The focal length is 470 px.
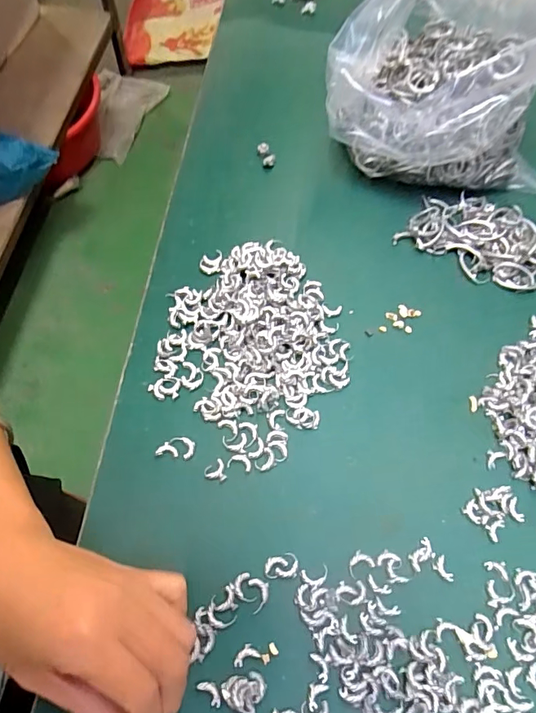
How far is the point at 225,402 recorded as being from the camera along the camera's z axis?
0.300 m

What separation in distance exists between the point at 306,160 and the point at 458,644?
368 millimetres

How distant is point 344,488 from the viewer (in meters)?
0.279

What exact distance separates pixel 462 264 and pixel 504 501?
7.07 inches

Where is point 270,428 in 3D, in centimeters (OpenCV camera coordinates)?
(0.0, 4.8, 29.4)

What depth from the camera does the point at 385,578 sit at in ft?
0.822

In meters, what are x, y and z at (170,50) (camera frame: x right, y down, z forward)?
(-0.323, -0.955, 1.638)

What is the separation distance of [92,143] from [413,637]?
150.3 centimetres

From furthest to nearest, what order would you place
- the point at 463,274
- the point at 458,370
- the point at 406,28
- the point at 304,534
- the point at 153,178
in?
the point at 153,178
the point at 406,28
the point at 463,274
the point at 458,370
the point at 304,534

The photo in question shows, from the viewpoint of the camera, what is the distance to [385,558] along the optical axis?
0.839 ft

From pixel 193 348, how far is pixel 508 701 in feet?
0.880

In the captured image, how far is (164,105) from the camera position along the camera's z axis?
1544 mm

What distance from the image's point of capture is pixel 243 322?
1.062ft

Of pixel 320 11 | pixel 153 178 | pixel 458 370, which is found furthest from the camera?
pixel 153 178

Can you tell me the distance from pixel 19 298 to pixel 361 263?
111.7cm

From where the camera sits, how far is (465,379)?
1.060 ft

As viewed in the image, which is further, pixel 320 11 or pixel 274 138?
pixel 320 11

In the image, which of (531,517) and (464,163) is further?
(464,163)

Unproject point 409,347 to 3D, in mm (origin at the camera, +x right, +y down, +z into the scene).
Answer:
(96, -2, 334)

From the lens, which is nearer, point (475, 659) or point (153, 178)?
point (475, 659)

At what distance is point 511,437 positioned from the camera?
297 millimetres

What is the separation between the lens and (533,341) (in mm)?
338

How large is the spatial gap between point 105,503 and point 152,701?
110mm
